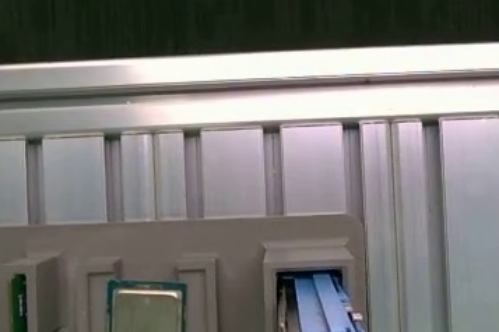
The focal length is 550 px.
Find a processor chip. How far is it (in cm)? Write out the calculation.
Position in the image: (146, 311)
Opposite edges: (108, 321), (184, 322)
Span in pixels = √((184 − 108)² + (322 − 321)²) = 76 px
Real span ≈ 3.5 cm
Distance = focal length × real span ÷ span in pixels = 550 × 3.5 ÷ 76 = 25.3 cm
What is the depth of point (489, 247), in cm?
27.3
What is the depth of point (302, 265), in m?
0.231
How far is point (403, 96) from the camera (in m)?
0.276
